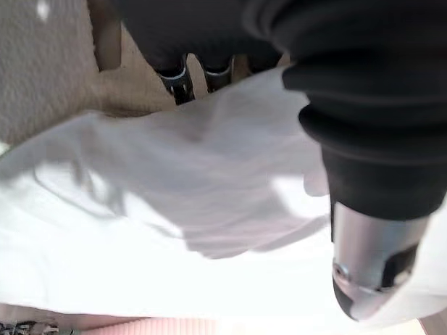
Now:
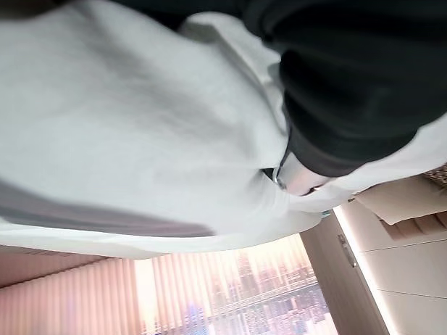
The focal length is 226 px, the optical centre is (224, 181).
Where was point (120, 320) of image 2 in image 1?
out of view
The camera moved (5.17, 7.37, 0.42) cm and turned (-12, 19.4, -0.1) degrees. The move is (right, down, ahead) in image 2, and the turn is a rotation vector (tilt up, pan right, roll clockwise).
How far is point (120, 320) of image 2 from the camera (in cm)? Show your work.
In image 1: out of view, so can't triangulate
Depth ≈ 199.8 cm
